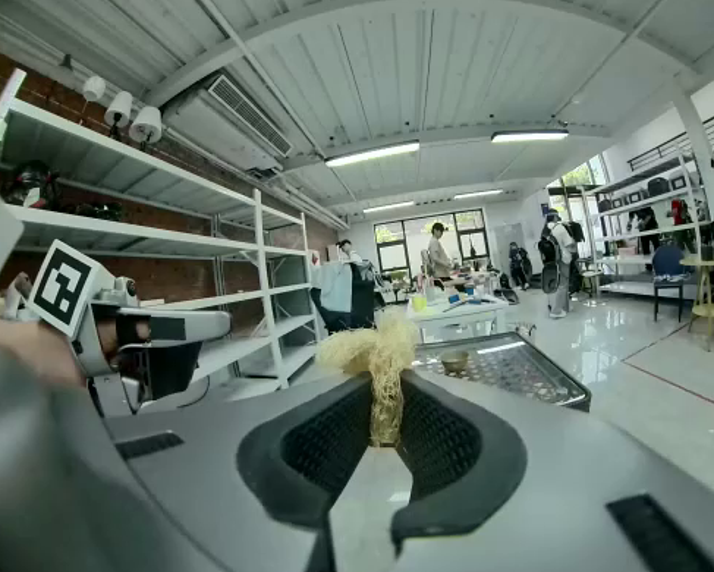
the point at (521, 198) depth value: 434.9 cm
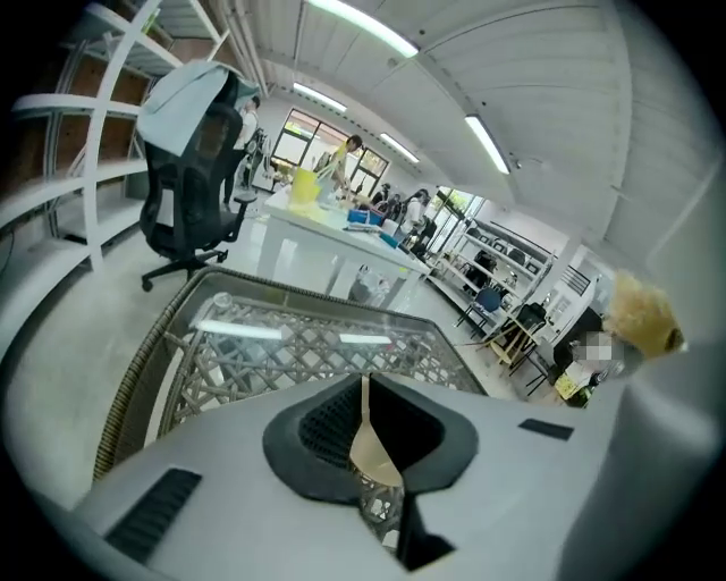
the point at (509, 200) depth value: 282.3 cm
